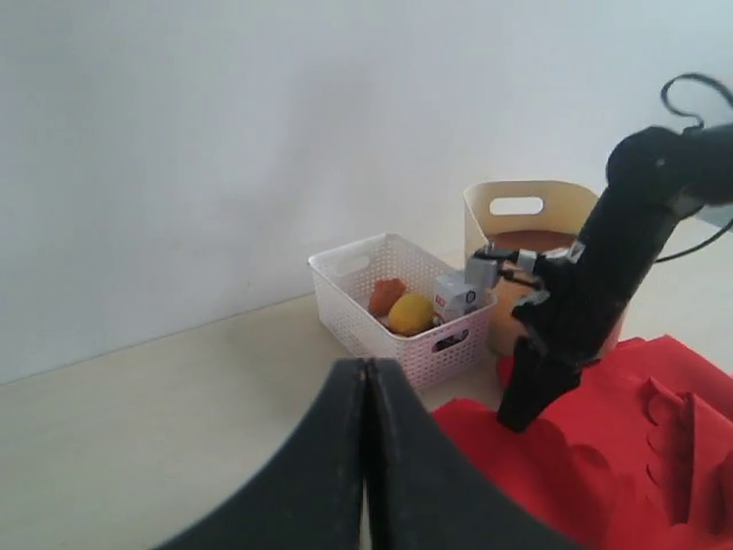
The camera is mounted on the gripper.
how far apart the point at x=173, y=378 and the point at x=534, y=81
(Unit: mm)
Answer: Around 649 millimetres.
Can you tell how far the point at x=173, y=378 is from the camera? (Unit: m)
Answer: I'd say 0.663 metres.
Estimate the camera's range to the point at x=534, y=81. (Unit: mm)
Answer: Around 845 millimetres.
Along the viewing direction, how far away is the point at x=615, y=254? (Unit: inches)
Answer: I'd say 15.9 inches.
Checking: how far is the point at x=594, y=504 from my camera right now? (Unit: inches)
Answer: 18.1 inches from the camera.
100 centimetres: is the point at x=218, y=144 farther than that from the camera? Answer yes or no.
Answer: No
